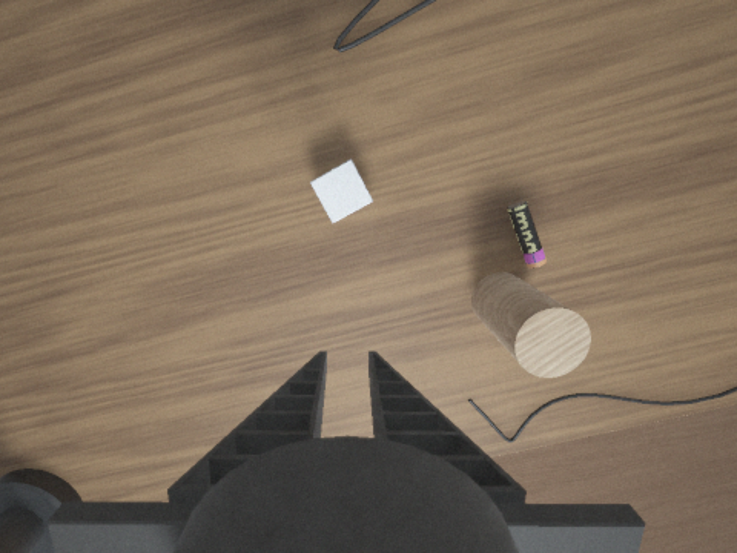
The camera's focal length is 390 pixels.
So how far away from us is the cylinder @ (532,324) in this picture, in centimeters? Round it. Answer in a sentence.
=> The distance from the camera to the cylinder @ (532,324) is 24 centimeters.
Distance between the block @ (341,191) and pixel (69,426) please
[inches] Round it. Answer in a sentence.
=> Pixel (69,426) lies at a distance from the block @ (341,191) of about 13 inches.
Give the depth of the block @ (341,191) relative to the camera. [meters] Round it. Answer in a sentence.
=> Looking through the camera, the block @ (341,191) is about 0.27 meters away.
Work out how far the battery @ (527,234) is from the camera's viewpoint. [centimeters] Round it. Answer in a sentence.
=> In camera coordinates, the battery @ (527,234) has a depth of 30 centimeters.
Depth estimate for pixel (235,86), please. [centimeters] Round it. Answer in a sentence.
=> The camera is separated from pixel (235,86) by 28 centimeters.
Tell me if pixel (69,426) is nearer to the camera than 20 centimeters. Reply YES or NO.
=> NO.
